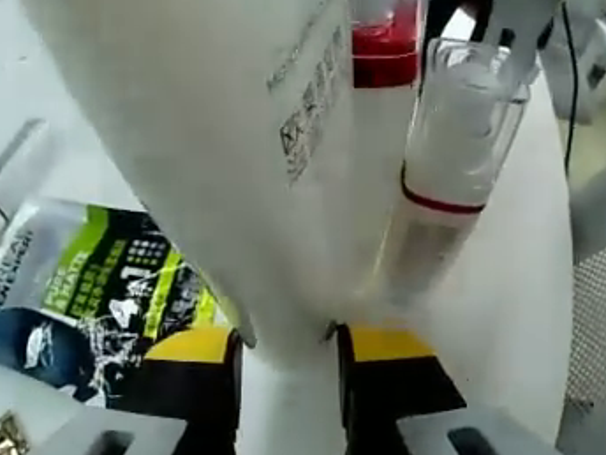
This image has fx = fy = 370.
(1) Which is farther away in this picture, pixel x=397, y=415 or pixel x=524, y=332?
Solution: Pixel x=524, y=332.
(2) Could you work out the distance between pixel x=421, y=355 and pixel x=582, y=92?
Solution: 46.9 inches.
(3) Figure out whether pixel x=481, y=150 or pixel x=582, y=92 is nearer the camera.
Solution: Pixel x=481, y=150.
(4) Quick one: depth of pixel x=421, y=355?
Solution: 3.6 inches.
